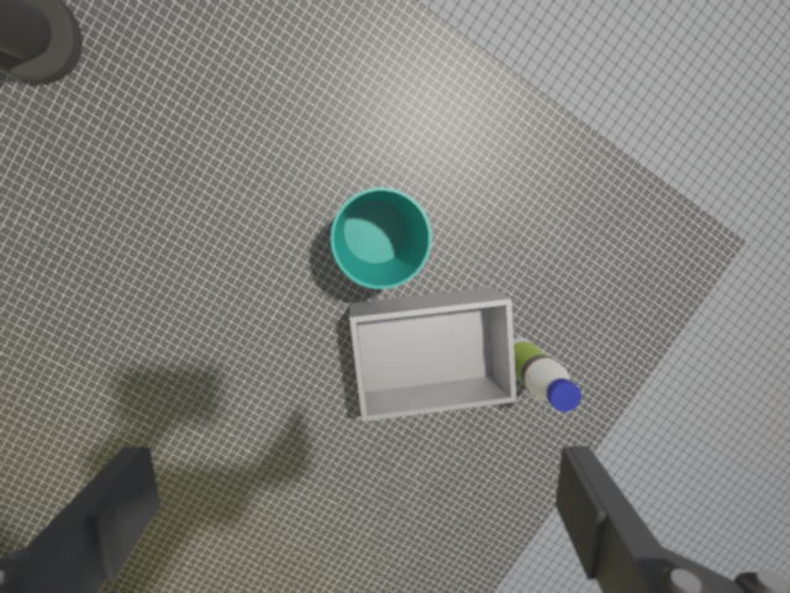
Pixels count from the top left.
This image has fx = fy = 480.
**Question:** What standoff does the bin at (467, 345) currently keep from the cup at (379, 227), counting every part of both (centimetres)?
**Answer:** 3.5 cm

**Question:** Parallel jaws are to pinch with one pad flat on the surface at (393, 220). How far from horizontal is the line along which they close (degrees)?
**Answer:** 90°

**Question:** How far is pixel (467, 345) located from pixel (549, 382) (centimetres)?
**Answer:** 12.7 cm

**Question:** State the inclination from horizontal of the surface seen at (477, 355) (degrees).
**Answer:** 0°

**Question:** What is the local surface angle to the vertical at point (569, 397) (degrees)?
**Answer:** 90°

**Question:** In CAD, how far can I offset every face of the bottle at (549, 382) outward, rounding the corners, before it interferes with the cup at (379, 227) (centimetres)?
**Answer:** 16.5 cm

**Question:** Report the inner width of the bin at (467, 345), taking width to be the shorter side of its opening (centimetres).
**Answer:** 10.4 cm

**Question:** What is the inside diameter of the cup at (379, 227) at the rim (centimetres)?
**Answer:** 8.7 cm

